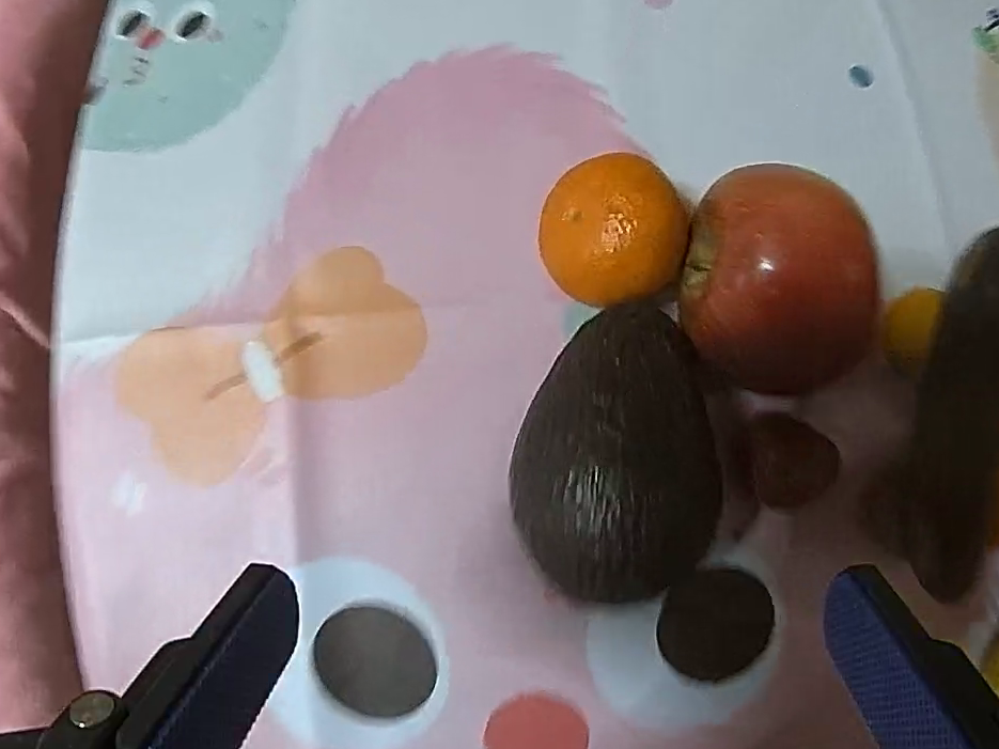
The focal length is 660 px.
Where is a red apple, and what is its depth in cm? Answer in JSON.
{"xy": [781, 269], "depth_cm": 15.5}
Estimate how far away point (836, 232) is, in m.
0.16
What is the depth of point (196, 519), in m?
0.19
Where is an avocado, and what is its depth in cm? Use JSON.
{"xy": [614, 457], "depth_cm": 15.5}
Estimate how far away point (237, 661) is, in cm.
8.8
